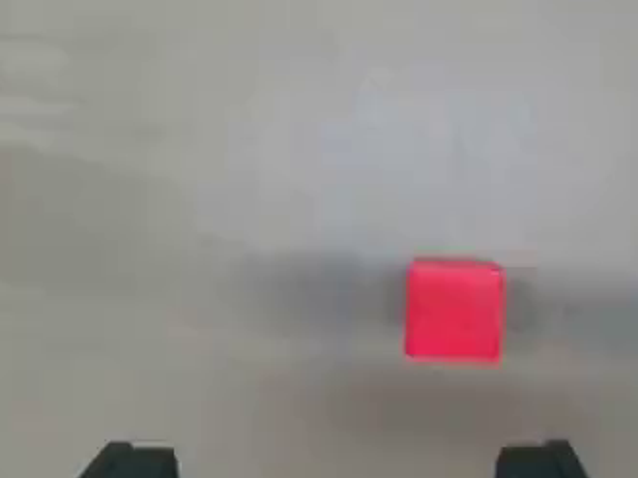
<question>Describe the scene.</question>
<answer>A bright red cube sits on a plain, smooth grey surface with soft shadows and faint reflections. Two dark gripper fingertips show at the bottom edge of the view, one on each side. The image is somewhat blurry.</answer>
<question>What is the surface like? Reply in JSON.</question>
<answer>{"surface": "smooth and plain", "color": "grey"}</answer>
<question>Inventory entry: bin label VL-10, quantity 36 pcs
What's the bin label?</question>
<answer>VL-10</answer>
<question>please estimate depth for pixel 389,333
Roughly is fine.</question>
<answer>Pixel 389,333 sits about 495 mm away.</answer>
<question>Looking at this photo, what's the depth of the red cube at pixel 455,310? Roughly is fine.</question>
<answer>Estimated at 384 mm.</answer>
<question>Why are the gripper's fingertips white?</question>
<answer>The gripper's fingertips are actually dark, nearly black.</answer>
